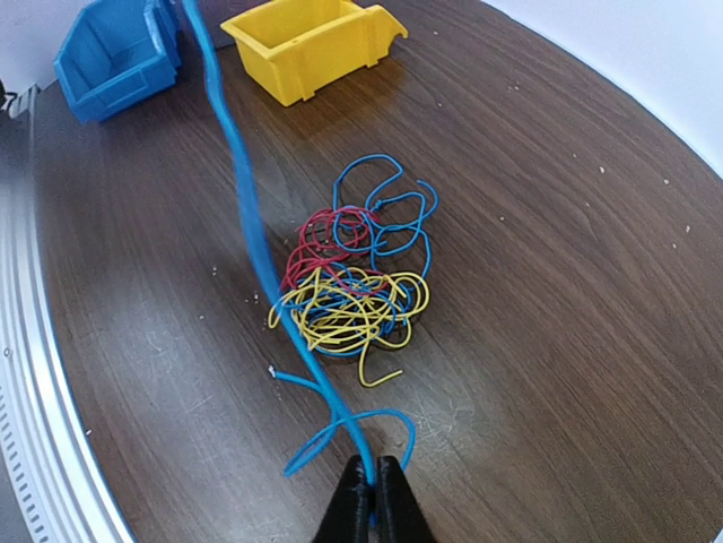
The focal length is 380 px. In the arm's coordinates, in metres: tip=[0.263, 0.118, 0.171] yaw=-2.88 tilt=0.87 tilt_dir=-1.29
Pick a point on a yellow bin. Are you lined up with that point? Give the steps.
Yellow bin: at (297, 45)
Going straight down, the gripper lands at: (373, 474)
Gap right in the image: about -0.067 m
Gap up in the image: about 0.343 m
Image right, in the arm's axes = (cos(yaw), sin(yaw)) = (cos(-2.88), sin(-2.88)) = (-0.966, -0.259)
Image up, in the arm's axes = (-sin(yaw), cos(yaw)) = (0.259, -0.966)
Move = gap right * image right + gap up * image up = -0.067 * (-0.966, -0.259) + 0.343 * (0.259, -0.966) = (0.154, -0.314) m
New position = tip + move = (0.263, 0.118) + (0.154, -0.314) = (0.417, -0.196) m
Distance to move = sqrt(0.154^2 + (-0.314)^2) = 0.350 m
Lined up (within 0.02 m)? 0.350 >= 0.02, so no
